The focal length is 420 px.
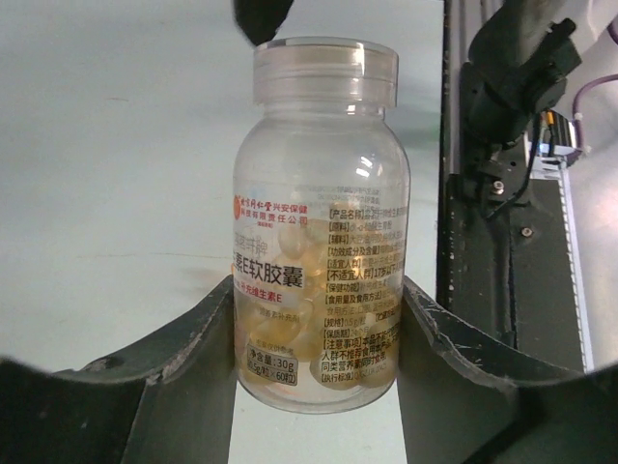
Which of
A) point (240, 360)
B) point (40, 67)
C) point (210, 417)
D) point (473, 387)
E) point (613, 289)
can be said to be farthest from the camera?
point (40, 67)

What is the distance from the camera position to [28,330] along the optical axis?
39.0 cm

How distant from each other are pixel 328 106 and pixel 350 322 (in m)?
0.05

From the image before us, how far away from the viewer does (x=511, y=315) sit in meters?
0.38

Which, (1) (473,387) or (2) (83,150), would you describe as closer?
(1) (473,387)

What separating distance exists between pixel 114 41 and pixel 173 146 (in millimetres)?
203

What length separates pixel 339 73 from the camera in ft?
0.33

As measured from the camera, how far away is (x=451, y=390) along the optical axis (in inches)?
3.00

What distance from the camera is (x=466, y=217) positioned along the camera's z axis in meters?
0.42

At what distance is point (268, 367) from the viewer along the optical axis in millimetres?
109

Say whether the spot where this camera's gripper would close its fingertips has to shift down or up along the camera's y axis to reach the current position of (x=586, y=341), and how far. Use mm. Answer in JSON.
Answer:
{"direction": "down", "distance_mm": 81}

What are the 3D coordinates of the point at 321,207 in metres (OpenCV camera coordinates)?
(0.003, -0.006, 0.101)

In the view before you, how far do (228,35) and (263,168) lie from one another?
52.4 centimetres

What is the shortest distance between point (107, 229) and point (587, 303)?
0.48 meters

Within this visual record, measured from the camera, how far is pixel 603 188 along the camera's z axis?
1.432 feet

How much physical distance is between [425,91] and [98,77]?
40.8 cm

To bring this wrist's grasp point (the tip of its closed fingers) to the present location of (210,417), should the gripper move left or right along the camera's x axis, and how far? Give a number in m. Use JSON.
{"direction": "left", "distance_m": 0.027}

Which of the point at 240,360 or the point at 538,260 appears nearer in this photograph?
the point at 240,360

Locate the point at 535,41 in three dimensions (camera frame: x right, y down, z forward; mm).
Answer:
(189, -159, 335)

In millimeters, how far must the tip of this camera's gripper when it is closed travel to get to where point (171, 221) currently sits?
323

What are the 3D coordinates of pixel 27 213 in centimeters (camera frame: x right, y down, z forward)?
(-29.4, -2.0, 44.5)

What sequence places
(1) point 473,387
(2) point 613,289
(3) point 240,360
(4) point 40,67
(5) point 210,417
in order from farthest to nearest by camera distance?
(4) point 40,67
(2) point 613,289
(3) point 240,360
(5) point 210,417
(1) point 473,387

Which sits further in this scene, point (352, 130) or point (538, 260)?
point (538, 260)

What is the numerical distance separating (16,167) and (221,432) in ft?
1.61

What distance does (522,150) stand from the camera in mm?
451

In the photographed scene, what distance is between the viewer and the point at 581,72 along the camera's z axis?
512mm

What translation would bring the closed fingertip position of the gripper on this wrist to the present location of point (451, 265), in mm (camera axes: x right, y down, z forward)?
(135, 14, 254)
